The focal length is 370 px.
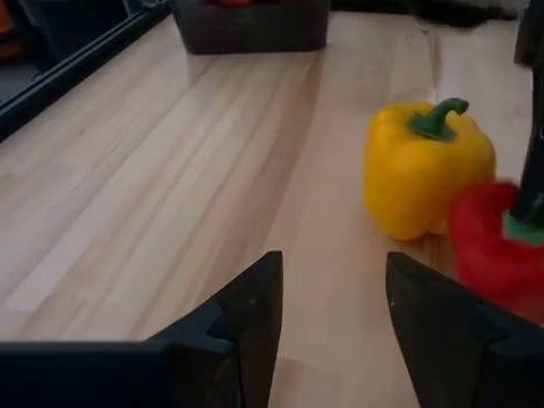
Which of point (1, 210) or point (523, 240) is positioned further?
point (1, 210)

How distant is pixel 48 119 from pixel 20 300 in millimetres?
216

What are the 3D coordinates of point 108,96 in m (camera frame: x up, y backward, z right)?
(0.113, -0.405, -0.172)

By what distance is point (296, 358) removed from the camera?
0.191 metres

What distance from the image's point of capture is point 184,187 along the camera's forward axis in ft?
0.964

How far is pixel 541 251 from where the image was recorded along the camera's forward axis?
0.140 metres

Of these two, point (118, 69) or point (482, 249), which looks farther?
point (118, 69)

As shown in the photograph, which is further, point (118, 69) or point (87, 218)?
point (118, 69)

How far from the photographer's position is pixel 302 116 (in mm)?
350

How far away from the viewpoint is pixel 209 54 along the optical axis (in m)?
0.458

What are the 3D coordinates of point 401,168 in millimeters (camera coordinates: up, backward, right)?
(19, -188, 69)

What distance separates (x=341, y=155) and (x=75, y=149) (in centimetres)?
23.6

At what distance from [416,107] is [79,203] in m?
0.251

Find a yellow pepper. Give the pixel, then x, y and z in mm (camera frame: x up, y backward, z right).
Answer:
(423,170), at (17, -184, 79)

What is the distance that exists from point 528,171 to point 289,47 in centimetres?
35.9

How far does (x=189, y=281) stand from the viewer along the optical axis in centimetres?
23.2

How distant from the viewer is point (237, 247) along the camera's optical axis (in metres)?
0.247

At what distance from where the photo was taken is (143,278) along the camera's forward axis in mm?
238
